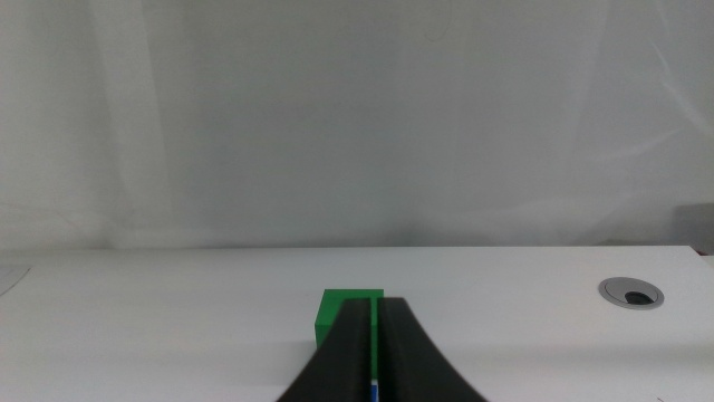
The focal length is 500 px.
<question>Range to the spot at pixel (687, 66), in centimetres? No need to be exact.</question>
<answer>54 centimetres</answer>
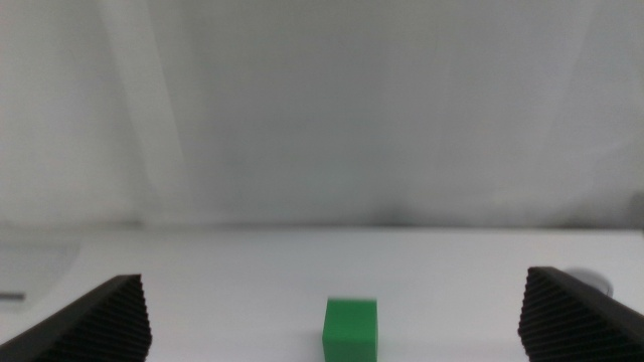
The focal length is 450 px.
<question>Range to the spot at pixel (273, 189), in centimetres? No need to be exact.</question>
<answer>63 centimetres</answer>
